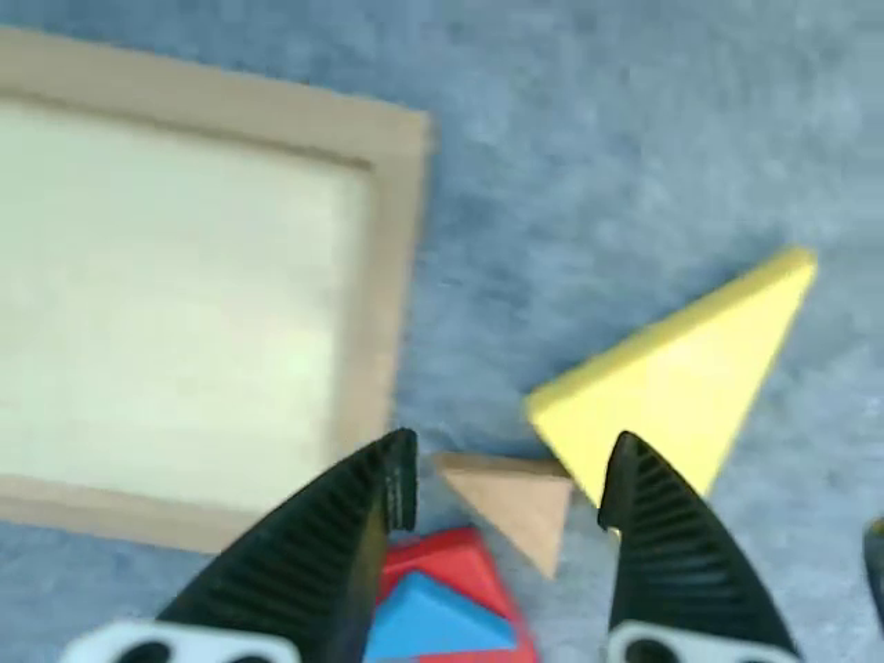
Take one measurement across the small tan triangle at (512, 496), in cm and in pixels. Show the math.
Actual size ≈ 2.2 cm
Opposite edges: (488, 522), (548, 458)
Size in the image = √((548 - 488)² + (522 - 458)²) = 88 px
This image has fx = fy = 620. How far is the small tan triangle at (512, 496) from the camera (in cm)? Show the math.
Depth = focal length × actual size / size in the image = 620 × 2.2 / 88 = 15.5 cm
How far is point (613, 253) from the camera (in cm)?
13.4
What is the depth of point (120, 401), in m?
0.151
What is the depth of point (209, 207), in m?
0.129
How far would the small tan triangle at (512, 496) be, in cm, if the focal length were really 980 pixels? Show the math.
Depth = focal length × actual size / size in the image = 980 × 2.2 / 88 = 24.5 cm
